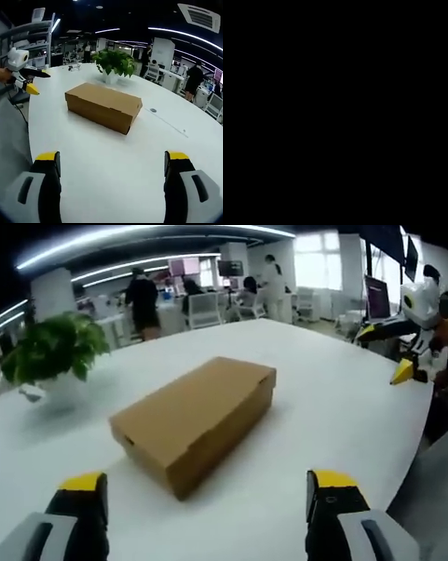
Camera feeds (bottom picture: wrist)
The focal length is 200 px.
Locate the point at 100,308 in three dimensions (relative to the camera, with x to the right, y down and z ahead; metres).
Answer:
(-3.281, -2.274, 4.155)

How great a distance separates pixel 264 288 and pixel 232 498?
12.312 feet

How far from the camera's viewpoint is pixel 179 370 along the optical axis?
645 mm

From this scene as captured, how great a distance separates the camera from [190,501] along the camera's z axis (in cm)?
25.3

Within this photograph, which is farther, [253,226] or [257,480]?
[253,226]

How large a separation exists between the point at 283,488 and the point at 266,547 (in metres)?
0.096

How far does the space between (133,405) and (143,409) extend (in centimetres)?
2.8

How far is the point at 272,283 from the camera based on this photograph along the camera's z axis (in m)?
3.300

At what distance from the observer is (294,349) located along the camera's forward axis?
0.752 metres

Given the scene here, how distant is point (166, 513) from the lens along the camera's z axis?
0.234 metres

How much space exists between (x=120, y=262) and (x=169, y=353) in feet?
19.224

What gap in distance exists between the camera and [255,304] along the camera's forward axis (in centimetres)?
313.4

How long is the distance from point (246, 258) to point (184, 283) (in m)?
4.383

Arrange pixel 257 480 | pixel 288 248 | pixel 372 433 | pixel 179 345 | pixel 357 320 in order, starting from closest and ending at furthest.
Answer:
pixel 257 480 → pixel 372 433 → pixel 179 345 → pixel 357 320 → pixel 288 248

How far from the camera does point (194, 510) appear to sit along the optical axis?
0.241m

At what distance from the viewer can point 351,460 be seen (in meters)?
0.281

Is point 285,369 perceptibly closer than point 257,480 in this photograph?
No

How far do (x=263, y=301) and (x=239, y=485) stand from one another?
3.650 meters

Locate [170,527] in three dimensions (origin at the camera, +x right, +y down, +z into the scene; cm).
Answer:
(-6.7, 18.4, 21.4)

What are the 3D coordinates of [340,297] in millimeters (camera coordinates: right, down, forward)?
(2932, -2287, 3830)

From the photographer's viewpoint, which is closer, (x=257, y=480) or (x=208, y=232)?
(x=257, y=480)

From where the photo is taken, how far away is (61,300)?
3.423m

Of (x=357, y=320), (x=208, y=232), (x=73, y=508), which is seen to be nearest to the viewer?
(x=73, y=508)
